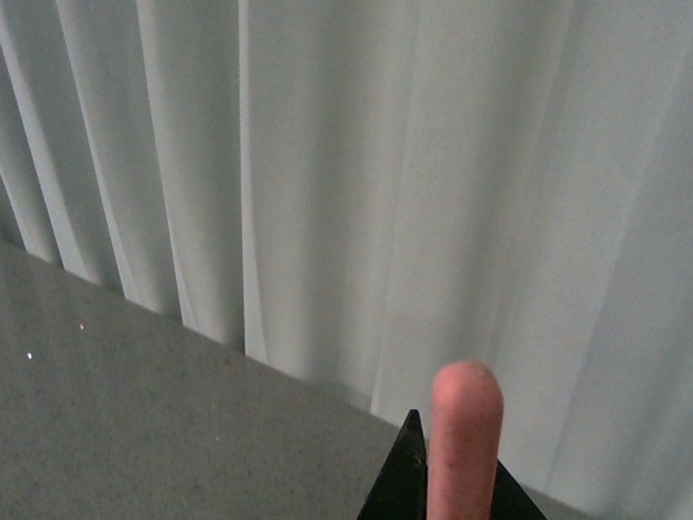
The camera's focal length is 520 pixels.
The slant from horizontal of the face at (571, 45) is 88 deg.
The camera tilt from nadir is 63 deg.
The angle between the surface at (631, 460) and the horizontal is 85 deg.
